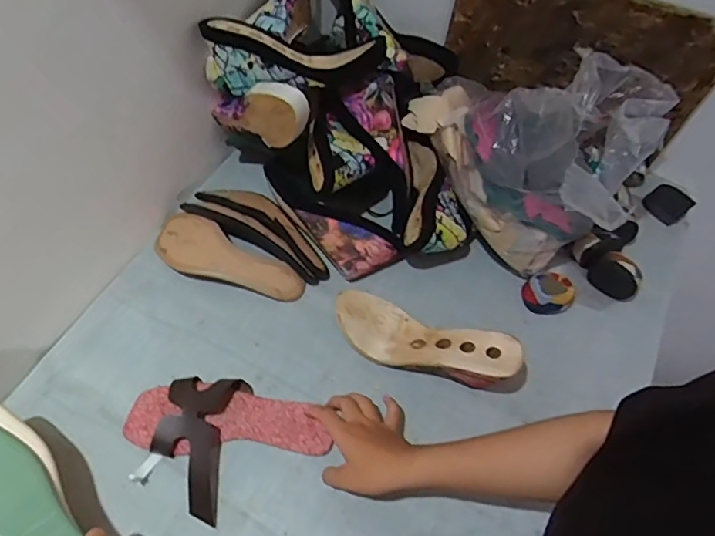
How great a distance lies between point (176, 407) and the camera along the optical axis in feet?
2.025

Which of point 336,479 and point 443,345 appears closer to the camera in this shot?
point 336,479

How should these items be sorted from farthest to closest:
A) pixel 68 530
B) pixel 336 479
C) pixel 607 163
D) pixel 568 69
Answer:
pixel 568 69 → pixel 607 163 → pixel 336 479 → pixel 68 530

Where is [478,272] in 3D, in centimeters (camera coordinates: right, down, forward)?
(17.1, 0.6, 76.0)

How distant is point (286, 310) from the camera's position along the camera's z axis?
71.0 cm

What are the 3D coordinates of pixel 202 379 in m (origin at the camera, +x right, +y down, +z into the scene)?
(-0.198, 0.141, 0.656)

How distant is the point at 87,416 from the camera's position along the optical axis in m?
0.614

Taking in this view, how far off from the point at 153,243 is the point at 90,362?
19.7 cm

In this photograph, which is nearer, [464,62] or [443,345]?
[443,345]

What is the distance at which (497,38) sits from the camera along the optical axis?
814 mm

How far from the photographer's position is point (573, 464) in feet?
1.499

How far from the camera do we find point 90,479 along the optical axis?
0.581m

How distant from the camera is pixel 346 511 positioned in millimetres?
583

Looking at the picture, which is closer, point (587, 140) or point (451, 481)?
point (451, 481)

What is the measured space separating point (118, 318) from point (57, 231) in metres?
0.140

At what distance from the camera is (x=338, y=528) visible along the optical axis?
0.574 meters

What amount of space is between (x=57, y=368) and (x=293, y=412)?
31.7 cm

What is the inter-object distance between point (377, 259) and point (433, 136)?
19.0cm

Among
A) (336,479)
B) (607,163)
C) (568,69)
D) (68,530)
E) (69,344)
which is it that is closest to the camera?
(68,530)

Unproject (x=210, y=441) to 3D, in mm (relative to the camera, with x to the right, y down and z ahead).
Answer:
(-170, 200, 598)

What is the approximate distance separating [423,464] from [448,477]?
0.027m

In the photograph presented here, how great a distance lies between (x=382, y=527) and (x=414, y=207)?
402mm

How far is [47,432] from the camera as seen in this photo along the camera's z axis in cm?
60.3
